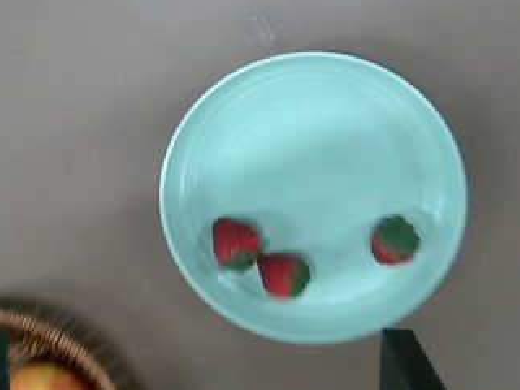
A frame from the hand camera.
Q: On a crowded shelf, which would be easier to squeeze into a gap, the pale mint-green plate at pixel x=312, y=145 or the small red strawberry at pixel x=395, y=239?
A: the small red strawberry
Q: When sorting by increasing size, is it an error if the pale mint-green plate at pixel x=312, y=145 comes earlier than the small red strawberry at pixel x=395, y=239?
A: yes
